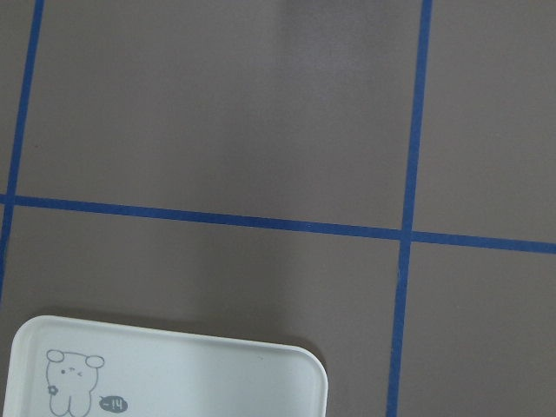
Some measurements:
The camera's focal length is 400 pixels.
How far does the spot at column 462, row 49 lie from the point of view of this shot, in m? approx. 0.392 meters
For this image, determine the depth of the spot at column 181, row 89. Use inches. approx. 16.2 inches
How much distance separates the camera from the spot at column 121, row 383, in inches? approx. 15.5 inches
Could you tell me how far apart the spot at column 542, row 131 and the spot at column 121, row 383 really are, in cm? approx. 47.7 centimeters
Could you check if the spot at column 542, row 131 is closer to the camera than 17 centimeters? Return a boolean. false
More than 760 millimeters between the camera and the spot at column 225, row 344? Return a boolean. false
